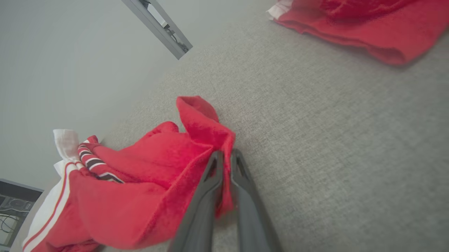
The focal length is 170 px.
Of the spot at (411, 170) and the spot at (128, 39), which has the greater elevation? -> the spot at (128, 39)
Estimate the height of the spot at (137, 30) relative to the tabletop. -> 2.3 centimeters
